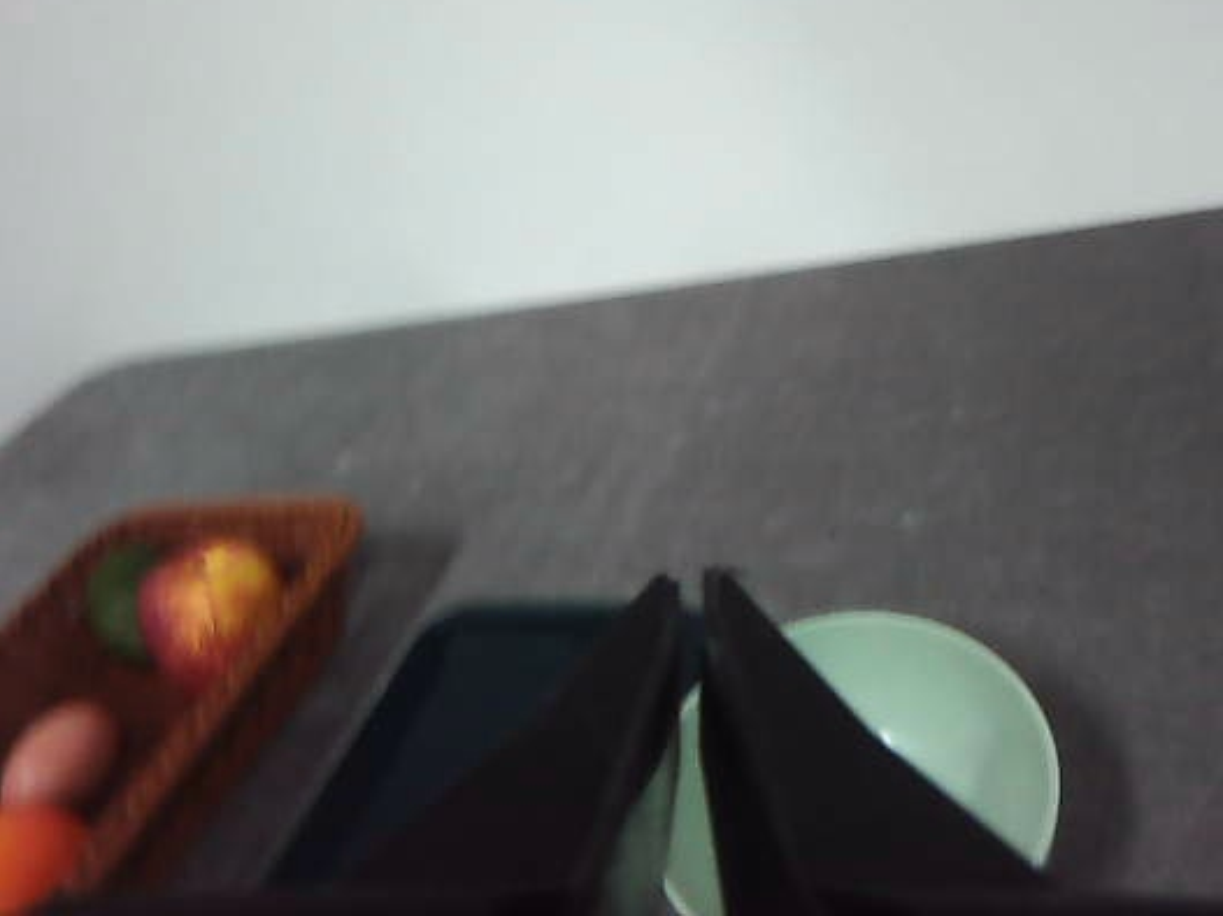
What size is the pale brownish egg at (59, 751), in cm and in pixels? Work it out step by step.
Actual size ~ 4.8 cm
Endpoints: (59, 707), (59, 805)
Size in the image = 805 - 707 = 98 px
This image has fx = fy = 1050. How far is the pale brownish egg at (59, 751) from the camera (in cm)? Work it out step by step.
Distance = focal length * actual size / size in the image = 1050 * 4.8 / 98 = 51.4 cm
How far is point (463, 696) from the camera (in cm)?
50.5
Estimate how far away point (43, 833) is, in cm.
43.6
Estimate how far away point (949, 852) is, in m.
0.071
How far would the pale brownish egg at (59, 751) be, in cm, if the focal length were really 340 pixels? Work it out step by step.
Distance = focal length * actual size / size in the image = 340 * 4.8 / 98 = 16.7 cm
